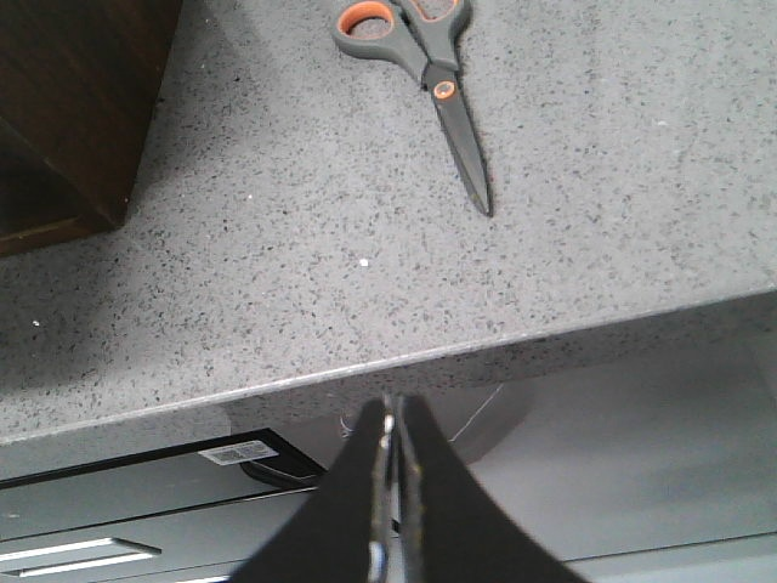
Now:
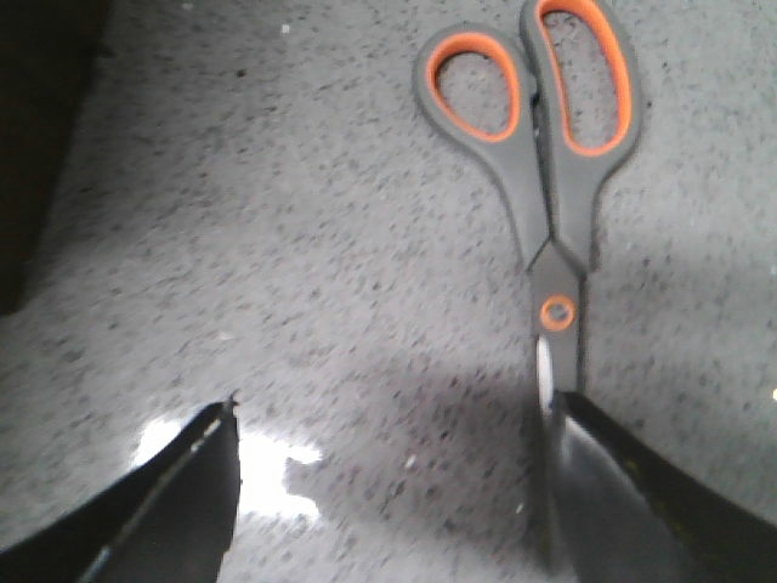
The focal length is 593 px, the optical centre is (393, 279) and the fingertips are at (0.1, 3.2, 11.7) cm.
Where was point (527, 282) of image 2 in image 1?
[428, 95]
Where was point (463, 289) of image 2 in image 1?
[390, 113]
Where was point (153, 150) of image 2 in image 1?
[193, 128]
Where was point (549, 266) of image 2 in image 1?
[433, 74]
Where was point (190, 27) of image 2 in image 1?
[205, 73]
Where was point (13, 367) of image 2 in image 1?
[124, 251]
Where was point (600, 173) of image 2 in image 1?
[448, 24]
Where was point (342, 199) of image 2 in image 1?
[307, 105]
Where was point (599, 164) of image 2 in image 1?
[446, 21]
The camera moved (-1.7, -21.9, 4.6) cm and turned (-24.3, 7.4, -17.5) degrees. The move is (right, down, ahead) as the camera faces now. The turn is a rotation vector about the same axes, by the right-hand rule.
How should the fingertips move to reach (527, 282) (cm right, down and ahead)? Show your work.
In image 1: (428, 95)
Lens distortion: small
Corrected for the turn = (428, 95) rotated by (24.3, -7.4, 17.5) degrees = (464, -225)
Disparity in y = -225 - 282 = -507 px
Pixels from centre = -225 - 279 = -504 px
Depth = (focal length · move down - pixels from centre · move ahead) / disparity = (593 · (-21.9) - (-504) · 4.6) / (-507) = (-12986.7 - (-2318.4)) / (-507) = -10668.3 / (-507) = 21.0 cm
Right of the camera = (x - centre x) · depth / focal length = (527 - 393) · 21.0 / 593 = 4.7 cm
Down from the camera = (y - centre y) · depth / focal length = (282 - 279) · 21.0 / 593 = 0.1 cm
Offset = (right, down, depth) - fingertips = (4.7, 0.1, 21.0) - (0.1, 3.2, 11.7) = (4.6, -3.1, 9.3) cm
Would closing now pinch that exact spot? no
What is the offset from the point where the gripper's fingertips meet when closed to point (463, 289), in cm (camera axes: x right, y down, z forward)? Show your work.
In image 1: (390, 113)
Lens distortion: small
Corrected for the turn = (390, 113) rotated by (24.3, -7.4, 17.5) degrees = (411, -218)
Disparity in y = -218 - 289 = -507 px
Pixels from centre = -218 - 279 = -497 px
Depth = (focal length · move down - pixels from centre · move ahead) / disparity = (593 · (-21.9) - (-497) · 4.6) / (-507) = (-12986.7 - (-2286.2)) / (-507) = -10700.5 / (-507) = 21.1 cm
Right of the camera = (x - centre x) · depth / focal length = (463 - 393) · 21.1 / 593 = 2.5 cm
Down from the camera = (y - centre y) · depth / focal length = (289 - 279) · 21.1 / 593 = 0.4 cm
Offset = (right, down, depth) - fingertips = (2.5, 0.4, 21.1) - (0.1, 3.2, 11.7) = (2.4, -2.8, 9.4) cm
Would closing now pinch that exact spot? no
